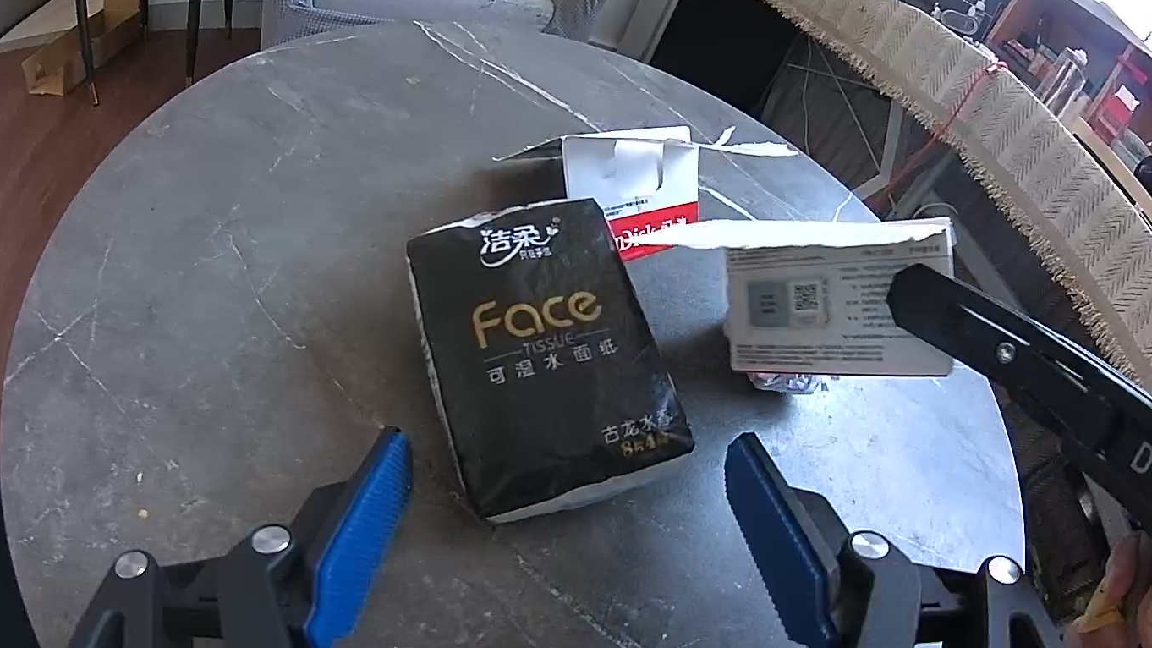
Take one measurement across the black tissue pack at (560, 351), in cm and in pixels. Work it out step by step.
True size: about 5.3 cm
Opposite edges: (432, 389), (648, 326)
Apparent size = sqrt((648 - 432)^2 + (389 - 326)^2) = 225 px
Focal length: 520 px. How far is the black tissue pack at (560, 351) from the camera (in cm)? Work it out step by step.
Distance = focal length * true size / apparent size = 520 * 5.3 / 225 = 12.2 cm
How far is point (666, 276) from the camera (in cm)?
20.5
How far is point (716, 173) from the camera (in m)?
0.282
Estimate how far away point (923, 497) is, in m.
0.170
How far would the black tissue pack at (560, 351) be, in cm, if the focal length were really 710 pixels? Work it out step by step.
Distance = focal length * true size / apparent size = 710 * 5.3 / 225 = 16.7 cm
